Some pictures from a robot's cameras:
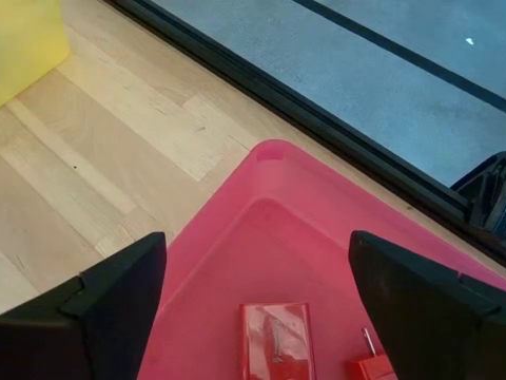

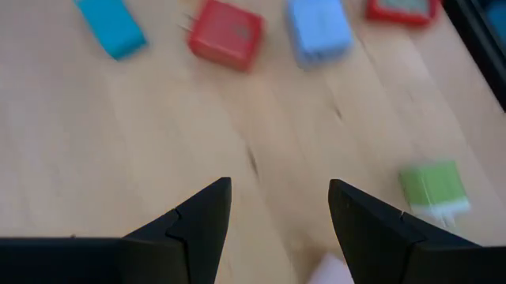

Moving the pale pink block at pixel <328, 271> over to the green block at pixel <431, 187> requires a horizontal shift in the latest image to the right.
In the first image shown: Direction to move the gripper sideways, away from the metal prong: left.
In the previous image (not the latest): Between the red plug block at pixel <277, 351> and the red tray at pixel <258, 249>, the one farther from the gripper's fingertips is the red tray.
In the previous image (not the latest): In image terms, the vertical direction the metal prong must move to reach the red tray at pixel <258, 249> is up.
